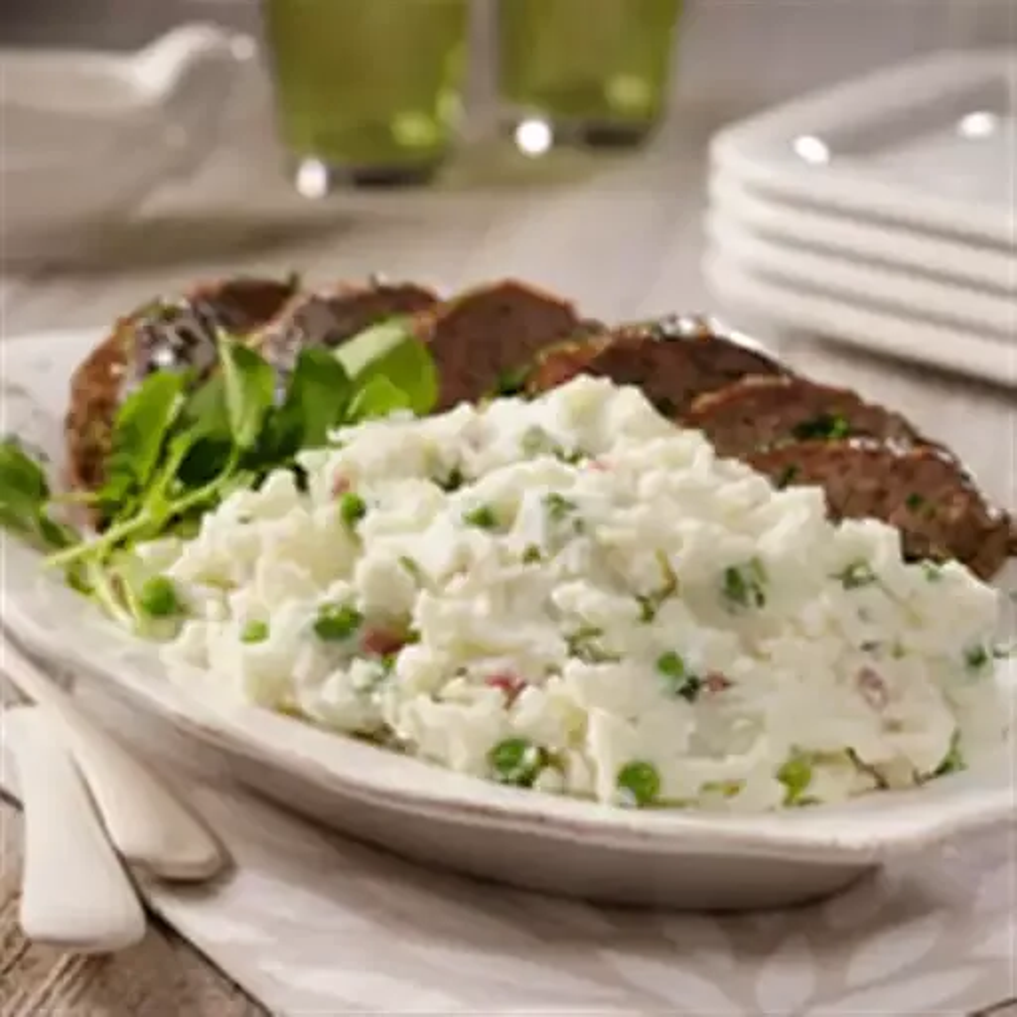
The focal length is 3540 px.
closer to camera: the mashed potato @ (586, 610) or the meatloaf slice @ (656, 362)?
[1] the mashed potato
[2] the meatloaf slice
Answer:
1
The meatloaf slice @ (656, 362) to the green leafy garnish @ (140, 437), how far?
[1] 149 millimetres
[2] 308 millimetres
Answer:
1
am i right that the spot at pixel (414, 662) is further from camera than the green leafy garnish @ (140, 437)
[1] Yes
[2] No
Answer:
2
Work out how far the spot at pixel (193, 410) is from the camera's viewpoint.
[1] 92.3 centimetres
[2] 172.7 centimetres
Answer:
1
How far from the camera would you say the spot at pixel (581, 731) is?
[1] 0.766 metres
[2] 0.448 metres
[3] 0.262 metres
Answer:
1
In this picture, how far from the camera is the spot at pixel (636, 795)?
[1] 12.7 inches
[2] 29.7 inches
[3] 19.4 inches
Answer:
2
